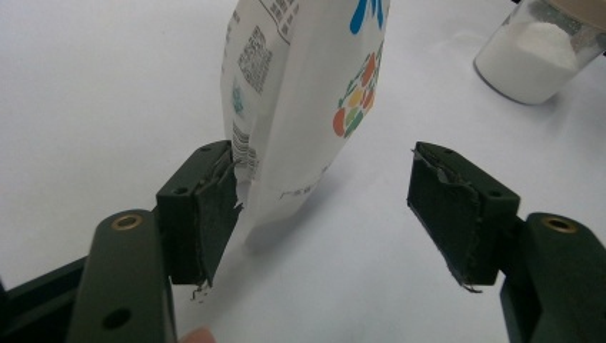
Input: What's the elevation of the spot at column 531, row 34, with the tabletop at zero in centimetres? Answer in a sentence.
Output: Its height is 5.3 cm.
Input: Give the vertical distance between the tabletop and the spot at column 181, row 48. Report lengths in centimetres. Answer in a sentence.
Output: It's 0.0 cm up.
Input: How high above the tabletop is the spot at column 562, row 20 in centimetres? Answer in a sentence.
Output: Its height is 7.1 cm.
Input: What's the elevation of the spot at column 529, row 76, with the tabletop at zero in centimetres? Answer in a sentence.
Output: Its height is 2.6 cm.
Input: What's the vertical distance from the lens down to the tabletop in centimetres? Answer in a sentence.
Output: It's 13.6 cm up.
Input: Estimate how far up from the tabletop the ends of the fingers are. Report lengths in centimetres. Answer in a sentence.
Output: The tips are 5.6 cm up.
